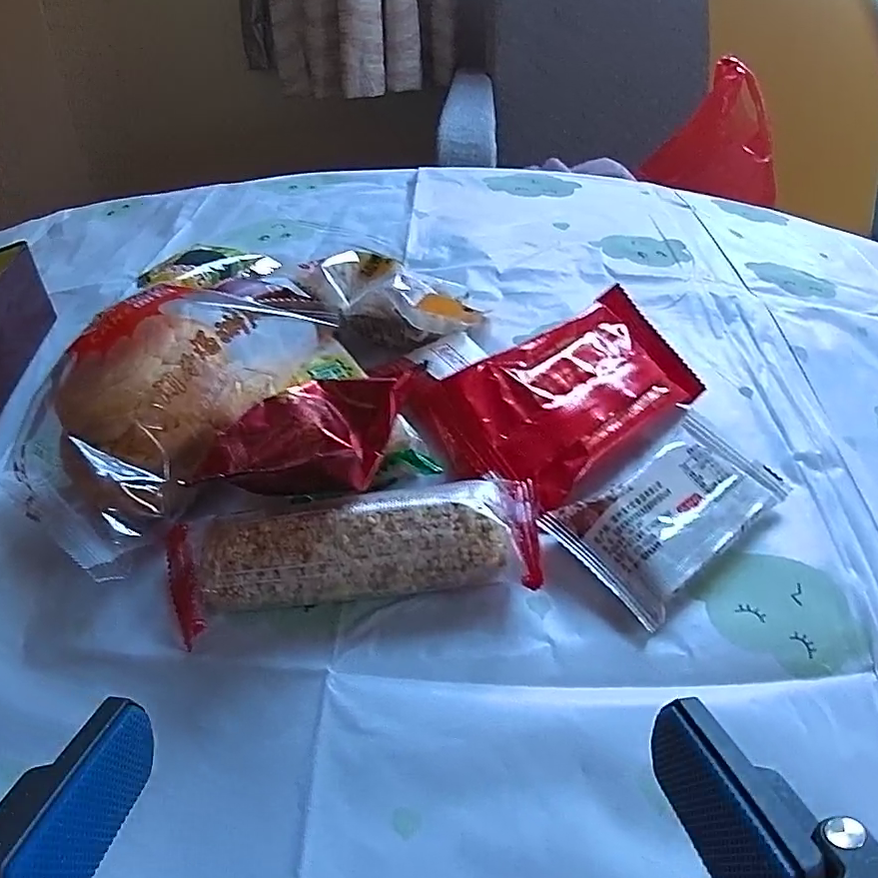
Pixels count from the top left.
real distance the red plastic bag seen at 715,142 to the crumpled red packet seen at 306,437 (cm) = 67
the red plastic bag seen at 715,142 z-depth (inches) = 21
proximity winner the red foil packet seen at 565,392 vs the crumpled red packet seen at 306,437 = crumpled red packet
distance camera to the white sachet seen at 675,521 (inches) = 7
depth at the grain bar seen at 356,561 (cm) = 17
